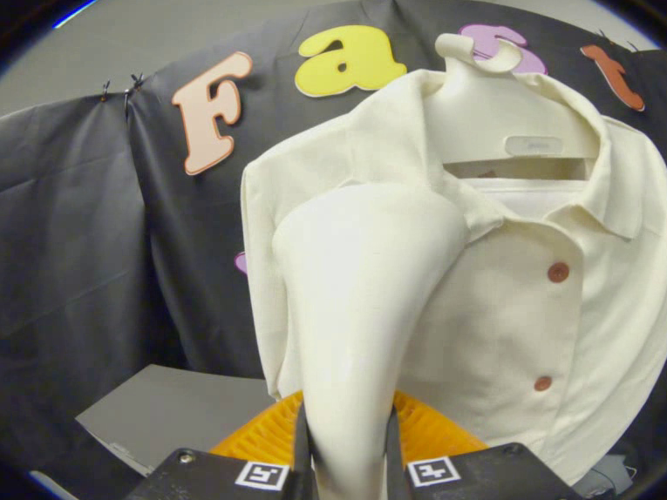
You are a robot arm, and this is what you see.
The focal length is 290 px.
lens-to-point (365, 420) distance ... 9 centimeters
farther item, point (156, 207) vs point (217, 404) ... Point (156, 207)
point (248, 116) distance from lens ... 56 centimeters
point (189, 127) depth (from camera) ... 59 centimeters
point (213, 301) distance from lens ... 69 centimeters
